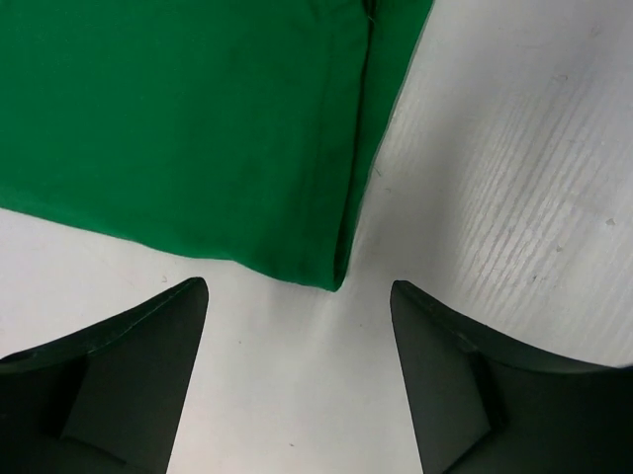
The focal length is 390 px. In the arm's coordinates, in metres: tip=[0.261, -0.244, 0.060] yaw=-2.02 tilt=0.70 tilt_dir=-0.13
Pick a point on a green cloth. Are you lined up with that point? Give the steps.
Green cloth: pixel (212, 128)
Going straight down, the gripper lands at: (319, 263)
Error right in the picture ≈ -0.051 m
Error up in the picture ≈ 0.061 m
Picture right, in the arm's axes = (cos(yaw), sin(yaw)) = (cos(-2.02), sin(-2.02)) = (-0.434, -0.901)
Picture up, in the arm's axes = (-sin(yaw), cos(yaw)) = (0.901, -0.434)
Move = error right * picture right + error up * picture up = -0.051 * (-0.434, -0.901) + 0.061 * (0.901, -0.434) = (0.077, 0.019) m
Goal = tip + move = (0.261, -0.244) + (0.077, 0.019) = (0.338, -0.225) m
Distance to move = sqrt(0.077^2 + 0.019^2) = 0.079 m
Lined up (within 0.02 m)? 0.079 >= 0.02, so no
